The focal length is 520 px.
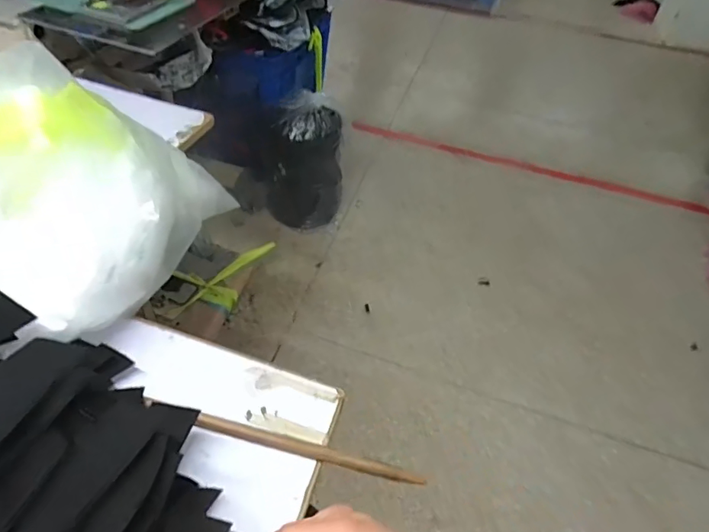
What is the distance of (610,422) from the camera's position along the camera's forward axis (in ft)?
4.88

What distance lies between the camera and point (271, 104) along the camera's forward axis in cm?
162.0

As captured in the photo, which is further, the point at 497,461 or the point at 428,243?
the point at 428,243

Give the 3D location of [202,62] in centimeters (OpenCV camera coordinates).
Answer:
(-30.6, -41.0, 101.7)

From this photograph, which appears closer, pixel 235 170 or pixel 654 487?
pixel 654 487

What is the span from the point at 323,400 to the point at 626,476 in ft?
3.68

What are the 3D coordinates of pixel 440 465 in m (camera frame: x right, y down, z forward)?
(0.205, 0.481, 1.281)

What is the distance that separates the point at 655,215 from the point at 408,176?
91.0 cm

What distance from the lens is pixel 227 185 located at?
1.74 metres

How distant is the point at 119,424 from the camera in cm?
36.1

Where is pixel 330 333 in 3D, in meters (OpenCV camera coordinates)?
(-0.070, 0.190, 1.476)

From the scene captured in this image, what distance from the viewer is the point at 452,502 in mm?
1214

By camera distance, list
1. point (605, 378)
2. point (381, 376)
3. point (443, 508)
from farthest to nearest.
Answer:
1. point (605, 378)
2. point (381, 376)
3. point (443, 508)

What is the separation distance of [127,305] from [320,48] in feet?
5.36

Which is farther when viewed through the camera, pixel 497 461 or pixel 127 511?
pixel 497 461

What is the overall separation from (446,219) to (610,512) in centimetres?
101.0

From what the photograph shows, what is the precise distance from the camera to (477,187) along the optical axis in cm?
197.0

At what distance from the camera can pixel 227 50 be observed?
1.54 metres

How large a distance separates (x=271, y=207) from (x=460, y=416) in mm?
915

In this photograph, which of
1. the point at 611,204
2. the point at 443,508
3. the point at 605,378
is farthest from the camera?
the point at 611,204

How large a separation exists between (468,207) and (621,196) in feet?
2.07

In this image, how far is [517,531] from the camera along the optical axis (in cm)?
117.4

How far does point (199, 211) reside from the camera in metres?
0.62
